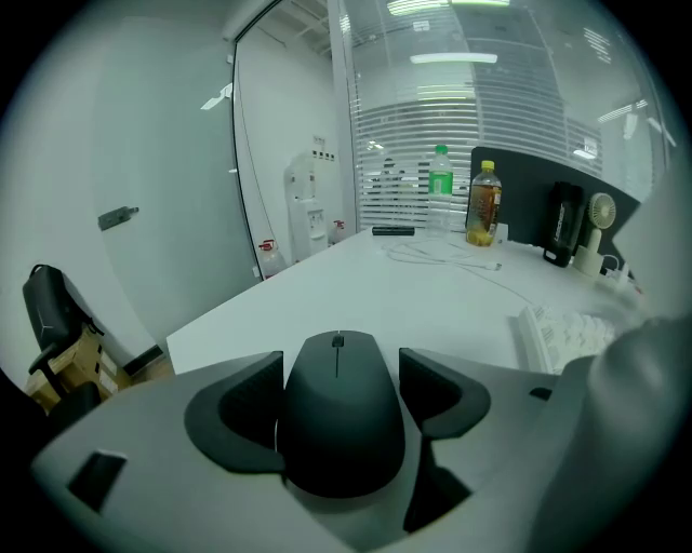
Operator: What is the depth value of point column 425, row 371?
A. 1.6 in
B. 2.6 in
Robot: B. 2.6 in
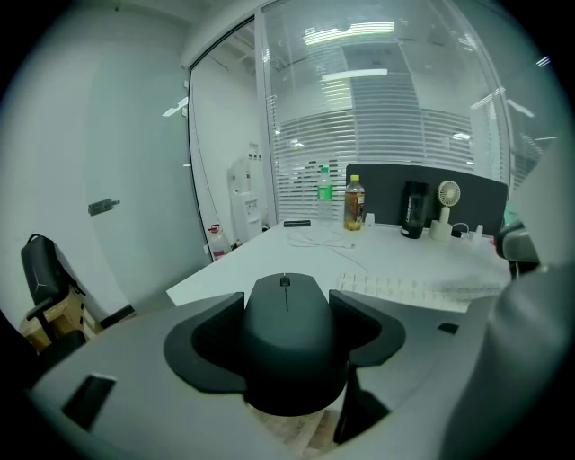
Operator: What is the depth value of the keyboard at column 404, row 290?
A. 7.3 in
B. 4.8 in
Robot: A. 7.3 in
